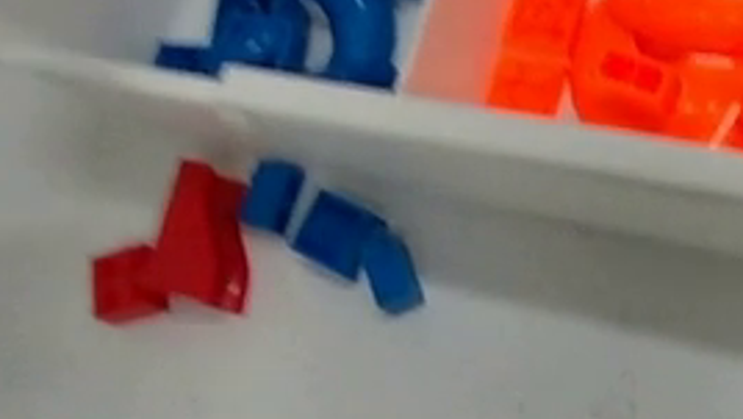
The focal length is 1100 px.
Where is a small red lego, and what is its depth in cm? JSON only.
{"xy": [126, 292], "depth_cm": 26.3}
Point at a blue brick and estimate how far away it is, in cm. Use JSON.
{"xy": [392, 270], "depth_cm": 24.0}
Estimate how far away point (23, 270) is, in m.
0.29
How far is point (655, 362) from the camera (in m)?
0.23
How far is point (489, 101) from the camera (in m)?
0.24
